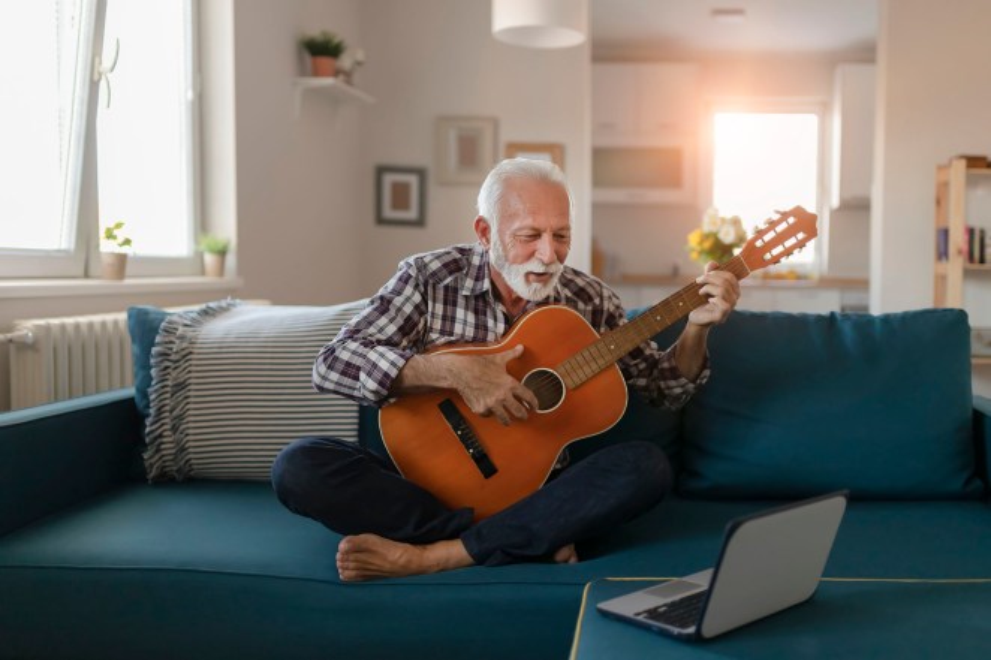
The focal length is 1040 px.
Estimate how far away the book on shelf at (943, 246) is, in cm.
509.4
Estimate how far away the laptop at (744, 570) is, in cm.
135.1
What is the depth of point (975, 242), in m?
5.012
